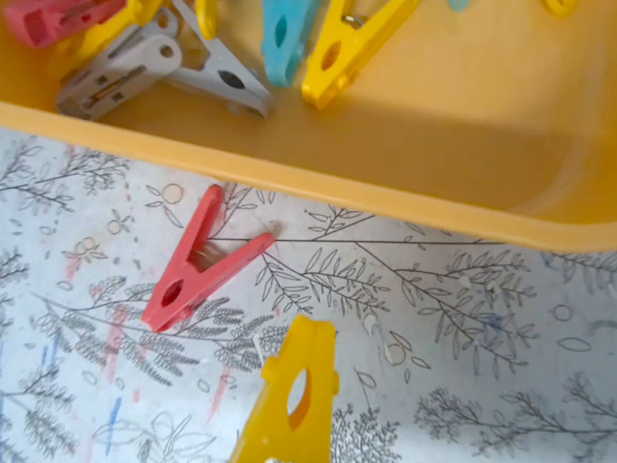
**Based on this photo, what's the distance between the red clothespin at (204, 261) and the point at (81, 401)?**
2.9 inches

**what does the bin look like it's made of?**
Smooth plastic

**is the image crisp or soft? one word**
Soft

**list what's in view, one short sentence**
Clothespins in several colours, a yellow-orange bin and a white surface printed with plant drawings.

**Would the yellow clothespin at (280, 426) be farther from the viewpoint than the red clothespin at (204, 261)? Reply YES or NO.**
NO

